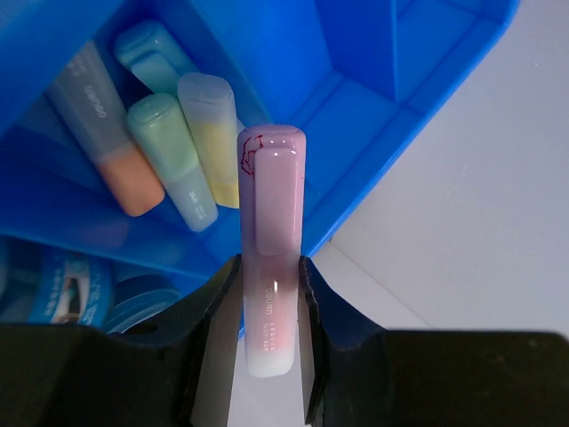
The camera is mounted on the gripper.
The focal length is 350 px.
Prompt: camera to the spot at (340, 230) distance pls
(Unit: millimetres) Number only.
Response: 526

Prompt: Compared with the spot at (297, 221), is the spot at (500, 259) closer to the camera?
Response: nope

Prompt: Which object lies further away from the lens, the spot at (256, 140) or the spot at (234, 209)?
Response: spot at (234, 209)

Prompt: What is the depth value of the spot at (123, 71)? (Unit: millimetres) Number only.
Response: 145

